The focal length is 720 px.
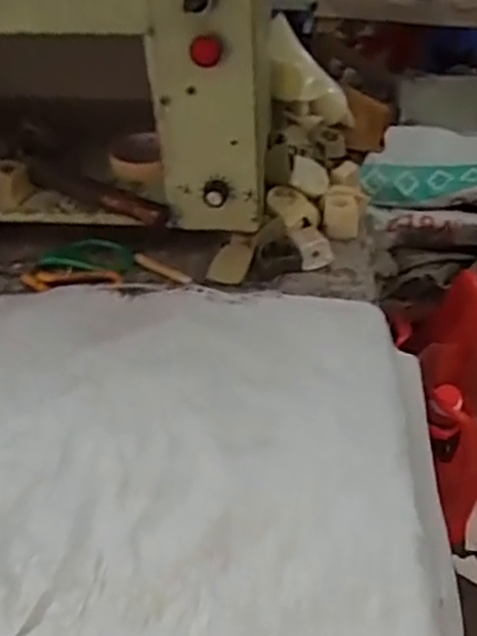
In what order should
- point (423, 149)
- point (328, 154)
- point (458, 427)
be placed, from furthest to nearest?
point (423, 149)
point (458, 427)
point (328, 154)

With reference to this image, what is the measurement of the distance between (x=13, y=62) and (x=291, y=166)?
43.2cm

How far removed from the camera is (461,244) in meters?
1.331

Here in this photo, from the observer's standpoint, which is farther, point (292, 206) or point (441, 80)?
point (441, 80)

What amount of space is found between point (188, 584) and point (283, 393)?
186 mm

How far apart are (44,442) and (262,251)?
0.308m

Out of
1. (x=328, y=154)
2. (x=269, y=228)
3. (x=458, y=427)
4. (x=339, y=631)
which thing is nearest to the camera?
(x=339, y=631)

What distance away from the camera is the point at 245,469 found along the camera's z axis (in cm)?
59.4

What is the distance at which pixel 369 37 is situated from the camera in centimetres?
246.7

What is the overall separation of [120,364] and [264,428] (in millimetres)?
164

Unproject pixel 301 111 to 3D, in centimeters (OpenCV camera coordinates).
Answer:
(8.0, -26.0, 90.1)

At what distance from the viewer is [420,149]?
1.413 meters

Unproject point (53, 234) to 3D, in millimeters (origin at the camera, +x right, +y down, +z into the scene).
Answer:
(-213, -96, 836)

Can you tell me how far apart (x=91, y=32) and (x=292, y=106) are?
31.6 centimetres

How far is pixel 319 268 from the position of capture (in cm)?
79.0

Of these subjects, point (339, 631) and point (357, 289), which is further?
point (357, 289)

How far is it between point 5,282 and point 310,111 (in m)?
0.422

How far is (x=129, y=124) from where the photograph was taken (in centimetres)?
89.7

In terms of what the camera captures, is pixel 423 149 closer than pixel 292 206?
No

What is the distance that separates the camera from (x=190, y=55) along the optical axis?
64.5cm

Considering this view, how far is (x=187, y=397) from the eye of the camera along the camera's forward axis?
0.657m

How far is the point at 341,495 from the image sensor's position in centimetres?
56.7

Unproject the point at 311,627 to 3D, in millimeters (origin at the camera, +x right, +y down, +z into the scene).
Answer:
(51, 214, 493)
